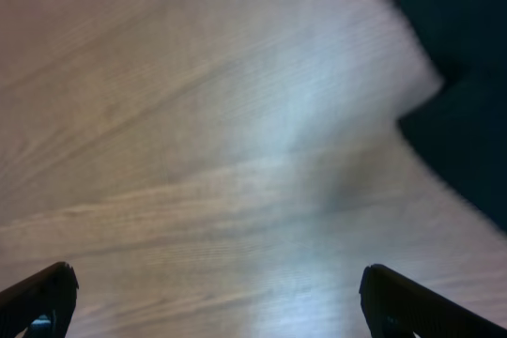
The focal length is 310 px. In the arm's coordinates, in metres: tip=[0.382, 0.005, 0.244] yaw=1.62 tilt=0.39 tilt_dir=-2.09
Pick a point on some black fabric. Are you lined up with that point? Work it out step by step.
Black fabric: at (461, 130)
Where the gripper would land: (296, 149)
Gap right in the image ≈ 0.142 m
Gap up in the image ≈ 0.029 m
Image right, in the arm's axes = (cos(yaw), sin(yaw)) = (cos(1.62), sin(1.62)) = (-0.049, 0.999)
Image up, in the arm's axes = (-sin(yaw), cos(yaw)) = (-0.999, -0.049)
Move = gap right × image right + gap up × image up = 0.142 × (-0.049, 0.999) + 0.029 × (-0.999, -0.049) = (-0.036, 0.140) m
Goal = tip + move = (0.382, 0.005) + (-0.036, 0.140) = (0.346, 0.145) m
Length of the move = √((-0.036)² + 0.140²) = 0.145 m
Lined up (within 0.02 m)? 0.145 ≥ 0.02, so no
